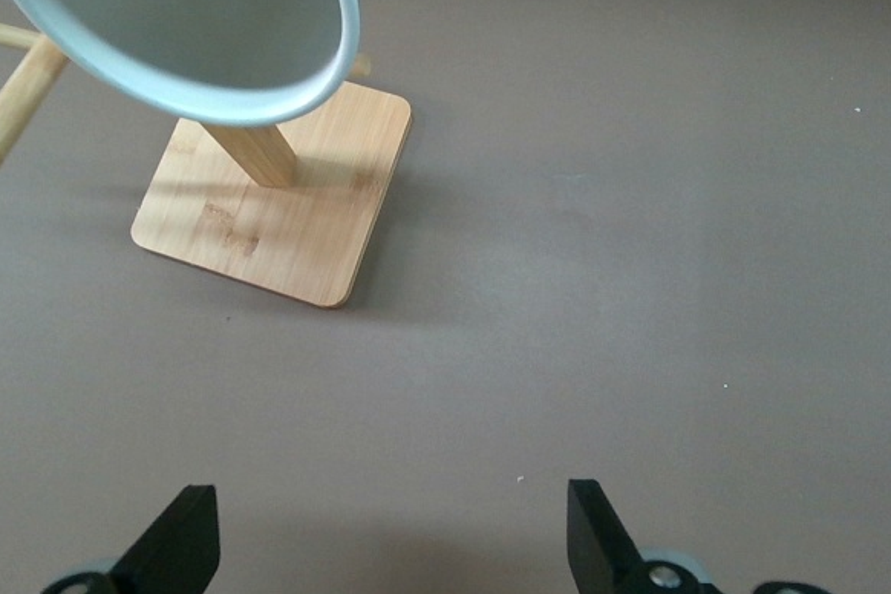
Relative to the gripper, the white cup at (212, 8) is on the left.
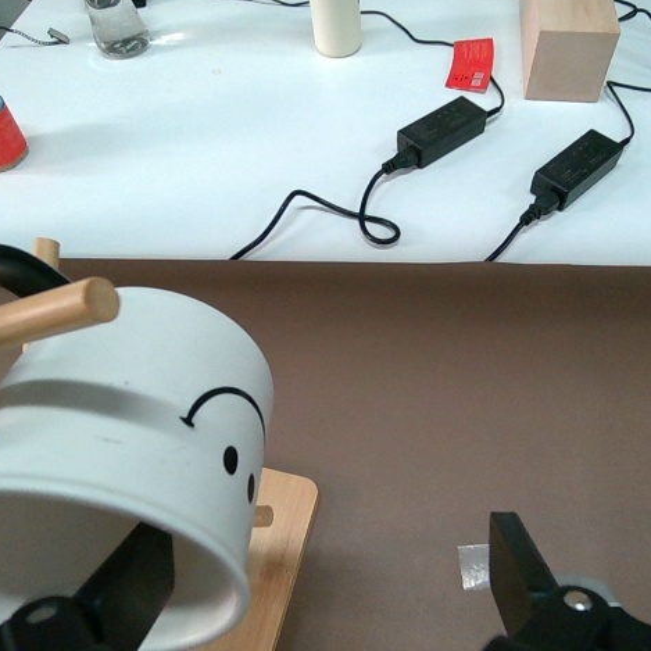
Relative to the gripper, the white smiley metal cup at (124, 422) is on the left.
